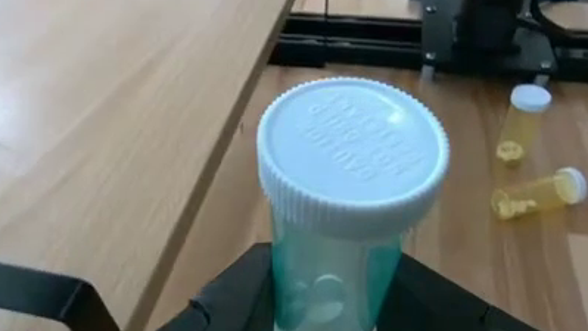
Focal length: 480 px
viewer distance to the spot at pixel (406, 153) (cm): 6.8
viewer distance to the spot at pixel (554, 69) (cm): 44.1
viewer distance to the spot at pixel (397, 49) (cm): 48.3
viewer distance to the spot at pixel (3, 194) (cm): 17.6
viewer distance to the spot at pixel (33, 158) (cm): 19.1
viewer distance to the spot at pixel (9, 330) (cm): 13.4
